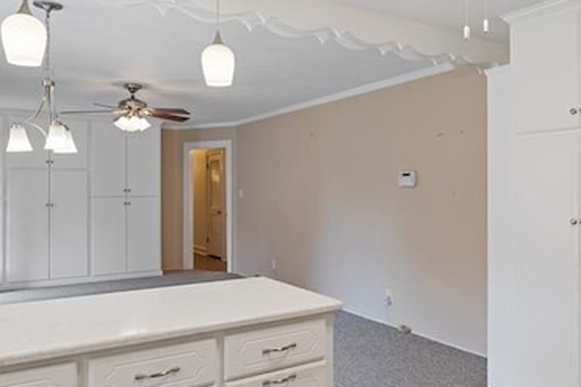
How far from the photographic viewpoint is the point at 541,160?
2.77 meters

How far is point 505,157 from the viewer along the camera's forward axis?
3063 millimetres

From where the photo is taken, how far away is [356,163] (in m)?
5.15

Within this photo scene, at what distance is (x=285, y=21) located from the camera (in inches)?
102

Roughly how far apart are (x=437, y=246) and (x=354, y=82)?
1.75 meters

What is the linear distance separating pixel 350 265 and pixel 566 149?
2.92 m

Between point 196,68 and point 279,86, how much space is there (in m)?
1.00

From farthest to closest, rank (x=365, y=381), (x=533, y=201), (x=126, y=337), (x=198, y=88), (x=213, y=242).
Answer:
(x=213, y=242)
(x=198, y=88)
(x=365, y=381)
(x=533, y=201)
(x=126, y=337)

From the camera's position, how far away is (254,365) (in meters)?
1.81

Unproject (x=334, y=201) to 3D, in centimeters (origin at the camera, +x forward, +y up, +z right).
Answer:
(546, -8, 48)

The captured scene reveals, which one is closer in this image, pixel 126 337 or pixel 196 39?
pixel 126 337

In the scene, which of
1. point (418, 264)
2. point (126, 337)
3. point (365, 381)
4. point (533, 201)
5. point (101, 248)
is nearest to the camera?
point (126, 337)

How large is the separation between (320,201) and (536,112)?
123 inches

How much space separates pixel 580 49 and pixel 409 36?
3.09 ft

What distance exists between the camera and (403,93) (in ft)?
15.0

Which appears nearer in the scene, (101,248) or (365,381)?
(365,381)

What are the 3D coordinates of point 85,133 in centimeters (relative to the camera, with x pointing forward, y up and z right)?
(685, 77, -263)

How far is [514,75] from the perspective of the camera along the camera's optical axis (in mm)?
2914

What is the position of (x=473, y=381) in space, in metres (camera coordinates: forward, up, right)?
(3.32, -1.25, 1.22)

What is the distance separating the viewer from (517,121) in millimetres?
2897

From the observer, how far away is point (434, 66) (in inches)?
164

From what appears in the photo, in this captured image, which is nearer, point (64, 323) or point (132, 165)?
point (64, 323)

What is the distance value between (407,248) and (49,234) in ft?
15.1
